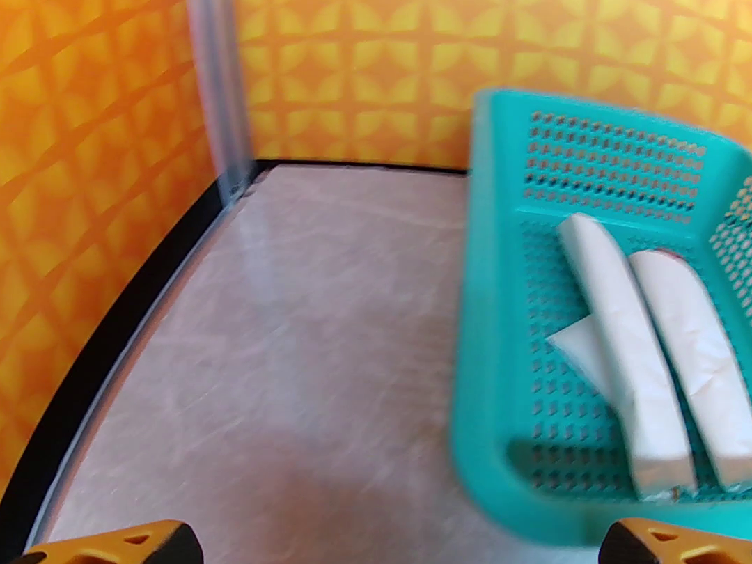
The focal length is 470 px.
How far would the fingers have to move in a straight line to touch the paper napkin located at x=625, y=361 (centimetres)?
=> 18.9
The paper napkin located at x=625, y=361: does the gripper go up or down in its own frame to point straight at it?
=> down
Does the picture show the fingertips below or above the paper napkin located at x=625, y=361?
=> below
